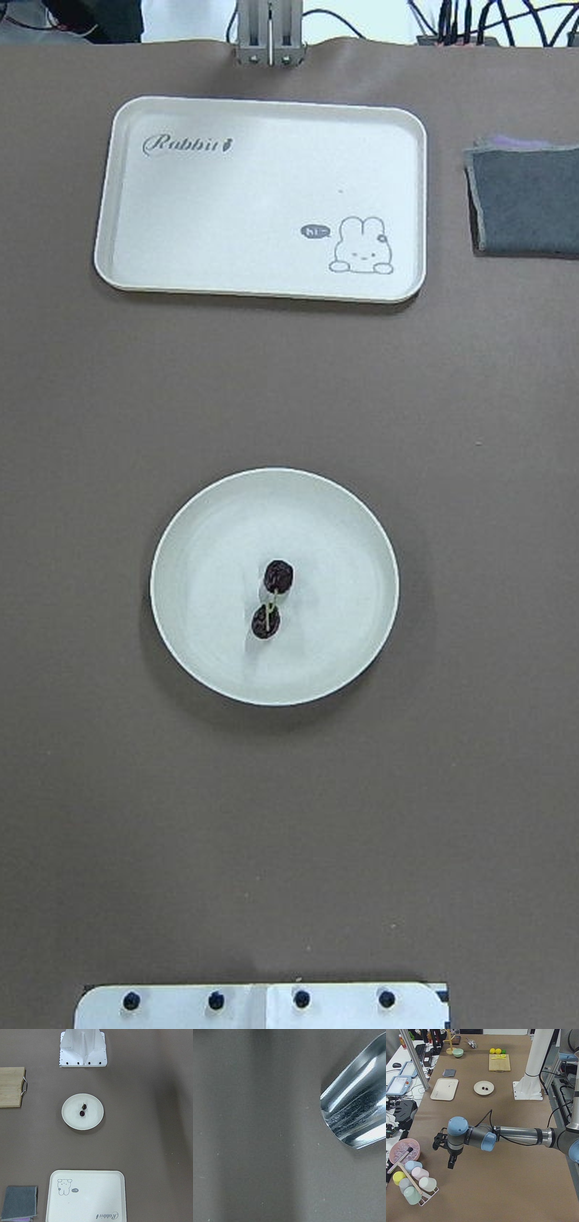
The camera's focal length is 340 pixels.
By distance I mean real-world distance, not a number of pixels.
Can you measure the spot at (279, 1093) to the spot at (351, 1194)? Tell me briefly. About 13.9 cm.
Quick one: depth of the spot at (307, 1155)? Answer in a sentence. It's roughly 38.5 cm from the lens.
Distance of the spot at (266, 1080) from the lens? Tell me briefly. Close to 38.8 cm.
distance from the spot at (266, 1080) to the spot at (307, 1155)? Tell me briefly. About 9.7 cm, straight-line.
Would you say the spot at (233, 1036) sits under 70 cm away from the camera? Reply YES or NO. YES.
